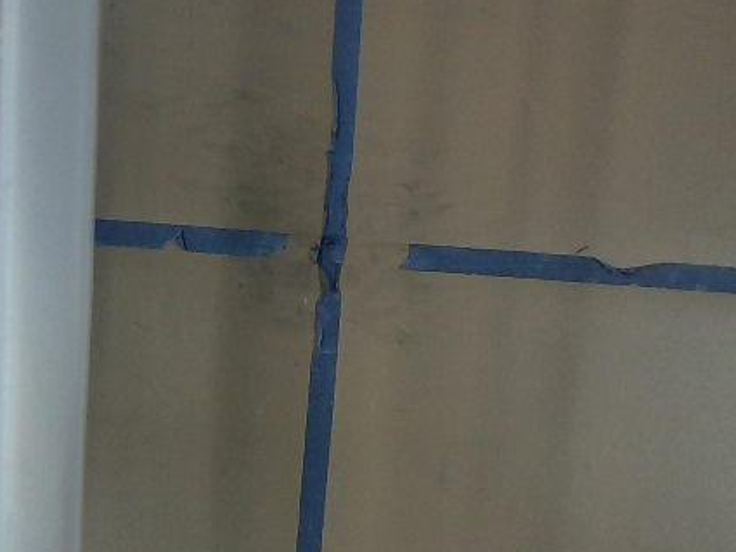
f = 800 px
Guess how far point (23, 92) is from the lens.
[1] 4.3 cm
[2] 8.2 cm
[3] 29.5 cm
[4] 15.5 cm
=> 3
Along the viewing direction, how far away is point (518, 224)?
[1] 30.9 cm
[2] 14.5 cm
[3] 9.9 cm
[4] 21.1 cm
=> 1
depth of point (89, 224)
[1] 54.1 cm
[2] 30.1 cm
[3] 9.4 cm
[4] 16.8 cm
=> 2
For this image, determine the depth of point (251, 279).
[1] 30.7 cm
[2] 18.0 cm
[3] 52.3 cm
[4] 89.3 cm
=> 1
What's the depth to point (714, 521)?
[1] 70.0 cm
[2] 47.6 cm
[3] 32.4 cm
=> 3
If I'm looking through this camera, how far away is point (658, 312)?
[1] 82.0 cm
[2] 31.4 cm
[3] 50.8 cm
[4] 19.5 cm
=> 2
